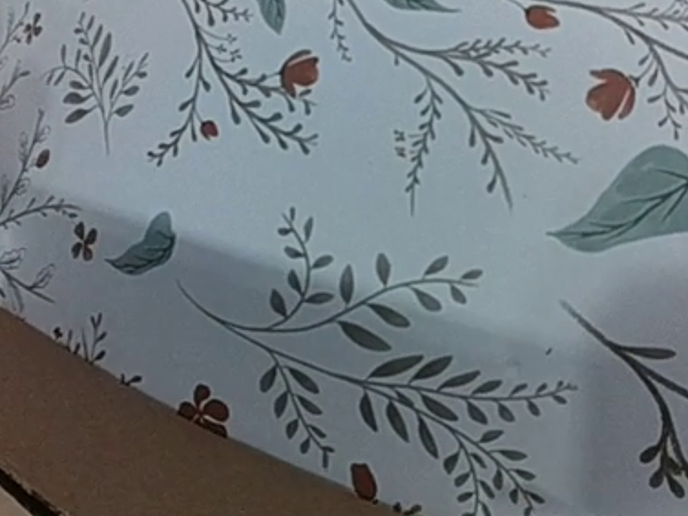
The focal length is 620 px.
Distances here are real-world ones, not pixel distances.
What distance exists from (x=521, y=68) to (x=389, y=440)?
0.295 feet

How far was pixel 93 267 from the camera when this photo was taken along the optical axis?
0.184m

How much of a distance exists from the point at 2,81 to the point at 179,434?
16.1cm

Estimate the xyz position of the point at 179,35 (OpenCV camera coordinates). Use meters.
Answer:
(-0.051, -0.065, 0.174)

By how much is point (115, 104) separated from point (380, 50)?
9.0 cm

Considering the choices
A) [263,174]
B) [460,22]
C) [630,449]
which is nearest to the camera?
[630,449]

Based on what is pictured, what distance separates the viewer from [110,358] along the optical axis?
17.9 cm

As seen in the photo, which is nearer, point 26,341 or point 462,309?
point 462,309

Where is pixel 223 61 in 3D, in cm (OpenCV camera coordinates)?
(-3.5, -5.4, 16.6)

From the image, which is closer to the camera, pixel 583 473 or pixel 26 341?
pixel 583 473

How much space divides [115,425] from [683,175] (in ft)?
0.458

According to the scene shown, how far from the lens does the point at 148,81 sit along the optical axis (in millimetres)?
178

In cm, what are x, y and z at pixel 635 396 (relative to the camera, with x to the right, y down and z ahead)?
(5.9, 2.9, 11.6)

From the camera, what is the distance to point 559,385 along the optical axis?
0.123 m

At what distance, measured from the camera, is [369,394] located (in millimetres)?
142

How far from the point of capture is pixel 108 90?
0.186 meters

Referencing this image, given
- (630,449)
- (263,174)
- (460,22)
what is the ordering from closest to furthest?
(630,449) → (460,22) → (263,174)

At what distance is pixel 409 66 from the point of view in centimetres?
14.2

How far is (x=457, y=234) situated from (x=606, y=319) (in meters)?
0.037

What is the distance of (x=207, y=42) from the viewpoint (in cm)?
16.9

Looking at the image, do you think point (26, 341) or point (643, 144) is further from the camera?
point (26, 341)

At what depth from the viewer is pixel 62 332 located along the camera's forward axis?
0.189 metres
